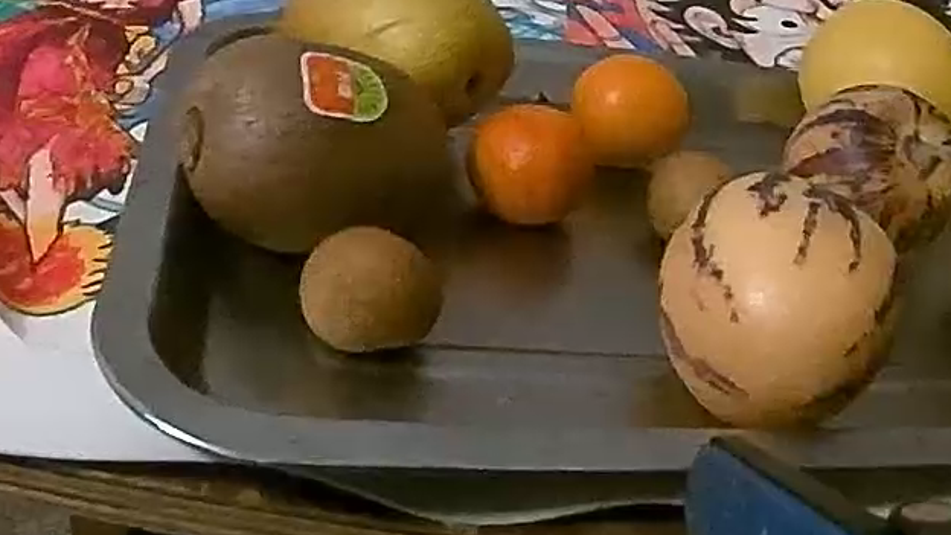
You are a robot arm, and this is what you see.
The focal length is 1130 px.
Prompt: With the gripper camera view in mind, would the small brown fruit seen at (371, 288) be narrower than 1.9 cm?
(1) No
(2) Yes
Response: 1

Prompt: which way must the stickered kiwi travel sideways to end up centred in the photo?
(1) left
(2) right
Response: 2

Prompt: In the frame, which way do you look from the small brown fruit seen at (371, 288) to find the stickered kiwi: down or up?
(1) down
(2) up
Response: 2

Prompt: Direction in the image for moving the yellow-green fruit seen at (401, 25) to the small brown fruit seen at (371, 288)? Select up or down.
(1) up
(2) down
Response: 2

